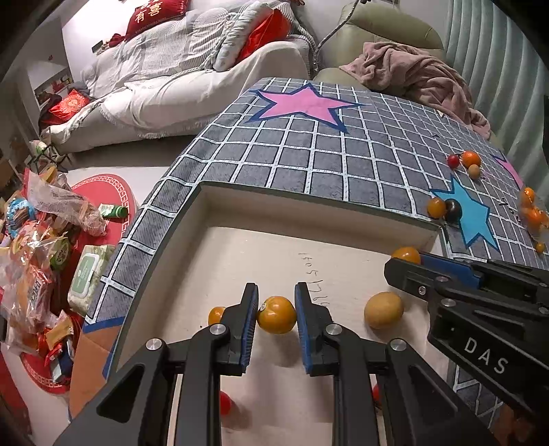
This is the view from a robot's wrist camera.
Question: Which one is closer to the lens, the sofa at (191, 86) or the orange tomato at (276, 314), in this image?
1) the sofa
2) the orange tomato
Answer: 2

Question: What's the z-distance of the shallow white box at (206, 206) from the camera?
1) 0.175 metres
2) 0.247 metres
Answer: 1

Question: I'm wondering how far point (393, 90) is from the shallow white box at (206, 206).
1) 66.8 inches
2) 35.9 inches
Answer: 2

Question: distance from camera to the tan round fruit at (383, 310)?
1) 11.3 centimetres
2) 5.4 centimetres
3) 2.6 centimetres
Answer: 1

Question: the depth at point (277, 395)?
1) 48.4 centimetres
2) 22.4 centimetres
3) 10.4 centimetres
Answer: 3

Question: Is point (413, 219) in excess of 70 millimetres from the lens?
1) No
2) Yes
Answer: 2

